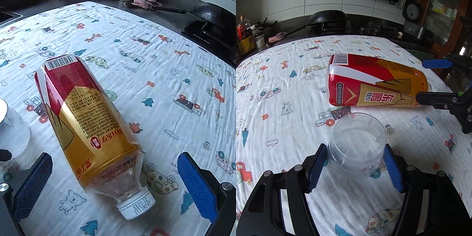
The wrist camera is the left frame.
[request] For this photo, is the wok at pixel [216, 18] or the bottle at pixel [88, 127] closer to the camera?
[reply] The bottle
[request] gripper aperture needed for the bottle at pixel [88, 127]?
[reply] 5.8 cm
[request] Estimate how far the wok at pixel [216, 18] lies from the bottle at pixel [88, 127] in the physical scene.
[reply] 72.8 cm
